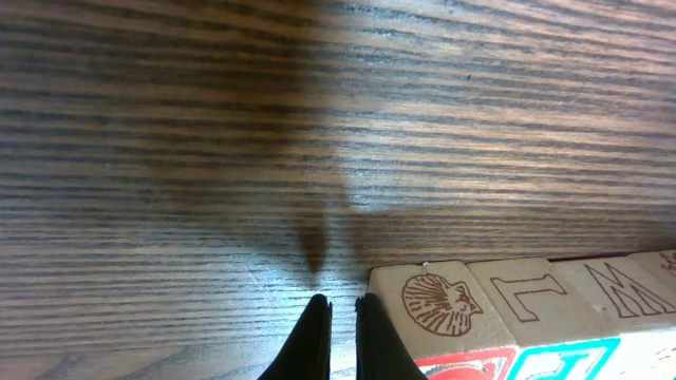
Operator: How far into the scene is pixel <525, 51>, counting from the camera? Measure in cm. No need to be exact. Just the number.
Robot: 7
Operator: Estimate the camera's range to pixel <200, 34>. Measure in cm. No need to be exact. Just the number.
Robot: 6
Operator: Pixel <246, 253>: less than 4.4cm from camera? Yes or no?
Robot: no
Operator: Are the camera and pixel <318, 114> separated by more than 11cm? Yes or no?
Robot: no
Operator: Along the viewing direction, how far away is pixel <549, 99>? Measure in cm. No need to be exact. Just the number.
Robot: 8
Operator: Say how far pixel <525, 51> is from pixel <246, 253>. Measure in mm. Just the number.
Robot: 83
